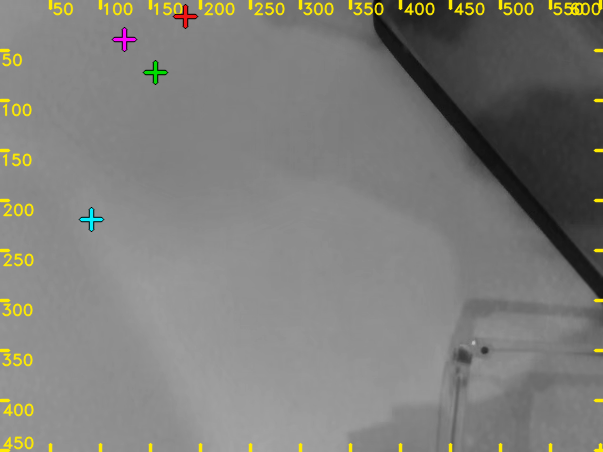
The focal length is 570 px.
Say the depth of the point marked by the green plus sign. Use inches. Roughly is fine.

10

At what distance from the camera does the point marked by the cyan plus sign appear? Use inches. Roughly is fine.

10

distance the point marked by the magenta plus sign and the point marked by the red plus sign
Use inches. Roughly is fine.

1

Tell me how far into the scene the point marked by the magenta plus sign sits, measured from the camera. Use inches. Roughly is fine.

10

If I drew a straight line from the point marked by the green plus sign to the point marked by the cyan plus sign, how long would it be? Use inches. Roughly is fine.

3

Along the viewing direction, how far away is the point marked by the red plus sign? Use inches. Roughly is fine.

10

